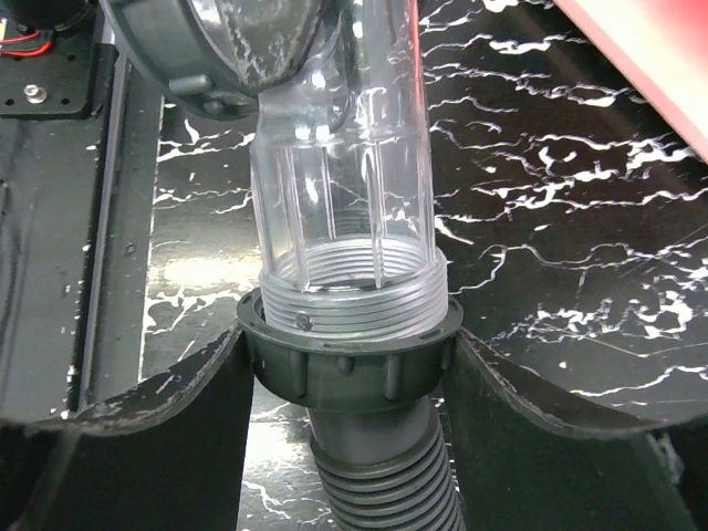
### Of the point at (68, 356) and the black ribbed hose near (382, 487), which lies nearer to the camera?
Pretty sure it's the black ribbed hose near (382, 487).

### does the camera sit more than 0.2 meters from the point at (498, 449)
no

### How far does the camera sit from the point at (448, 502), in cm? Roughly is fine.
Somewhere near 14 centimeters.

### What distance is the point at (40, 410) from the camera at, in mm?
Depth: 275 millimeters.

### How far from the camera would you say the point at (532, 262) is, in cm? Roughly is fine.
About 32 centimeters.

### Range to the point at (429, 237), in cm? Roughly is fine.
About 12 centimeters.

